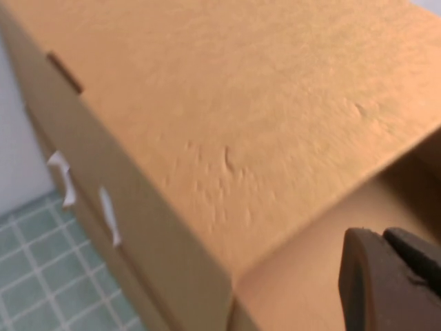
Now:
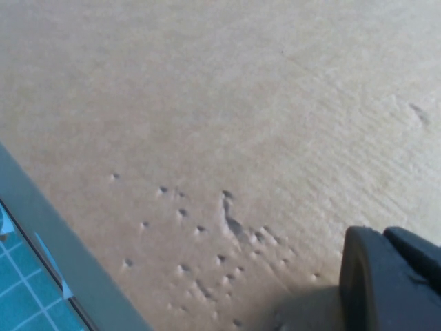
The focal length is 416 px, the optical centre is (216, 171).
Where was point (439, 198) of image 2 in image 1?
[360, 159]
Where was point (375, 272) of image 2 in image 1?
on the gripper
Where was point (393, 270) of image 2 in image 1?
on the gripper
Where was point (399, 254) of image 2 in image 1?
on the gripper
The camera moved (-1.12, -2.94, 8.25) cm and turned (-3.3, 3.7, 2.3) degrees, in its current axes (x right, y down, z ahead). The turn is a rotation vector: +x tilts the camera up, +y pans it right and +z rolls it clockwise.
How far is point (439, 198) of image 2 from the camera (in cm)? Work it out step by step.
In image 1: (360, 159)
Lens distortion: small
Corrected for the turn = (360, 159) rotated by (3.3, -3.7, -2.3) degrees = (330, 130)
Parallax in x = 330 - 439 = -109 px
Pixels from centre = 330 - 216 = 114 px
Depth = (focal length * move right - pixels from centre * move ahead) / parallax = (416 * (-1.12) - 114 * 8.25) / (-109) = (-465.92 - 940.5) / (-109) = -1406.42 / (-109) = 12.9 cm
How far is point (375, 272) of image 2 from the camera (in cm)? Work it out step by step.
In image 1: it moves with the camera, so can't triangulate
Depth ≈ 9.0 cm
